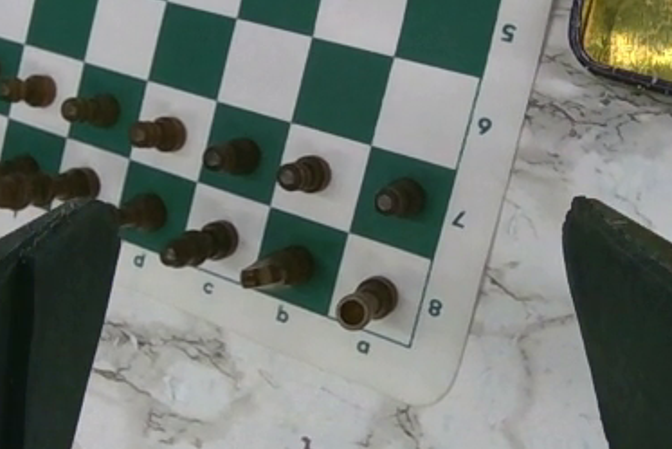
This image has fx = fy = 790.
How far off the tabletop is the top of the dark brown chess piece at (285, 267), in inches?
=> It reaches 1.1 inches.
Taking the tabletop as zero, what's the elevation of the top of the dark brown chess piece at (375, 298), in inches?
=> Its top is 0.7 inches up.
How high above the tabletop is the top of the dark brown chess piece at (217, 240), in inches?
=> It reaches 1.2 inches.
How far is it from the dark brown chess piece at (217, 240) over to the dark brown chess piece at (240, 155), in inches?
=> I get 1.5 inches.
